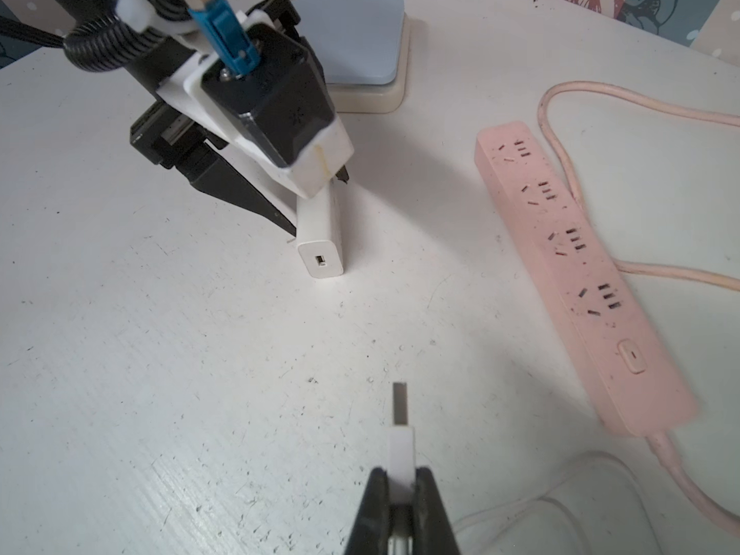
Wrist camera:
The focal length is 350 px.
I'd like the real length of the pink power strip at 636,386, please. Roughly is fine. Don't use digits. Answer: Two hundred twenty-eight millimetres
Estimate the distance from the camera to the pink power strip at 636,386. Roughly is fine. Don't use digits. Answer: One hundred ninety-six millimetres
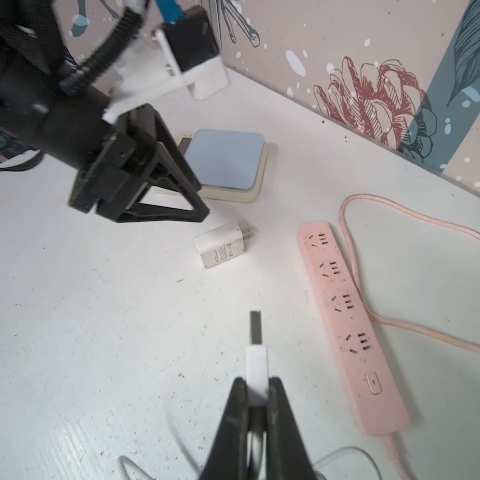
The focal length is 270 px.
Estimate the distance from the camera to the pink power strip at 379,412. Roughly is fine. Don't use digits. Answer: Two hundred forty-seven millimetres
